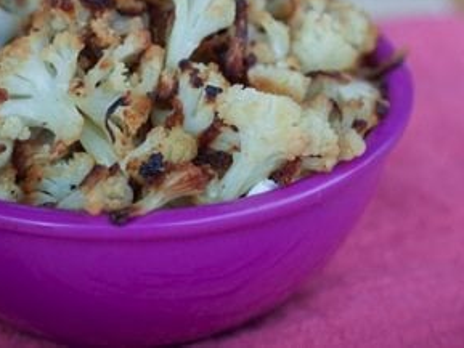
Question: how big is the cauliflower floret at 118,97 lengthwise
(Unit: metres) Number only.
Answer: 0.033

